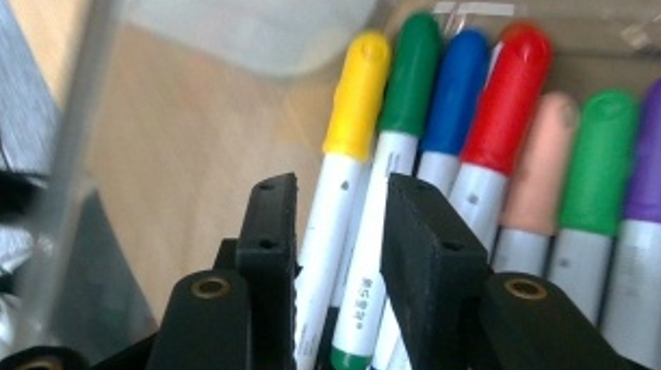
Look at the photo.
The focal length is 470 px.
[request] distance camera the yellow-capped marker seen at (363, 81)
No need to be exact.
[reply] roughly 7 inches
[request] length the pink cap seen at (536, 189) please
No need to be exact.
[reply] roughly 2 inches
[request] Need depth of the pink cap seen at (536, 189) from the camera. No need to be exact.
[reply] roughly 6 inches
